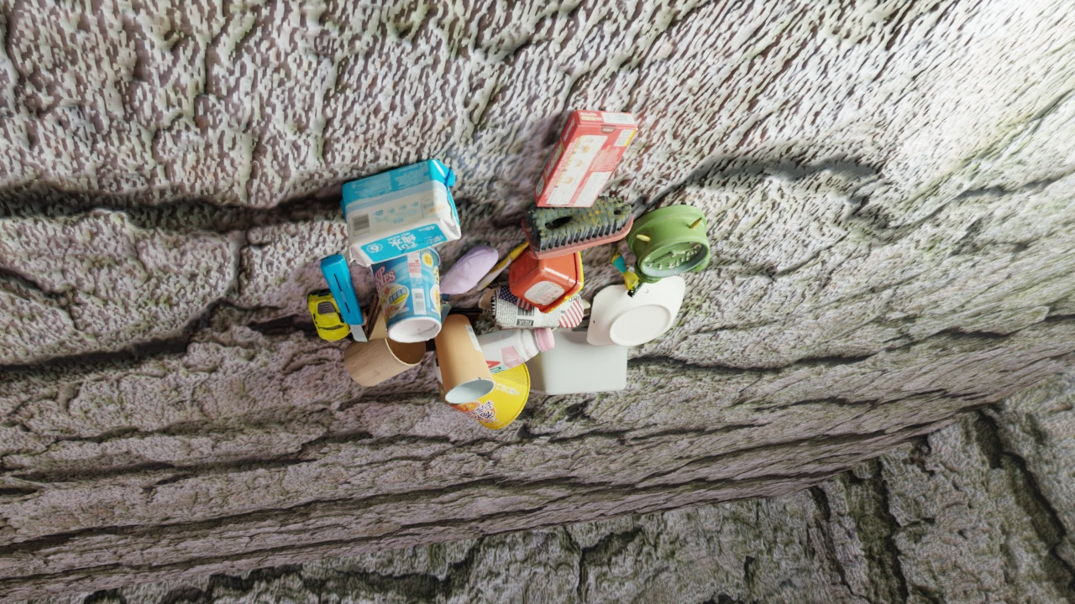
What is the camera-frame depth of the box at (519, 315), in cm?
116.4
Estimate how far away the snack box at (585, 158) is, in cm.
91.0
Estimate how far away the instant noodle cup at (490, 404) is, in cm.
135.3
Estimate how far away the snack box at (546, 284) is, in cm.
109.1
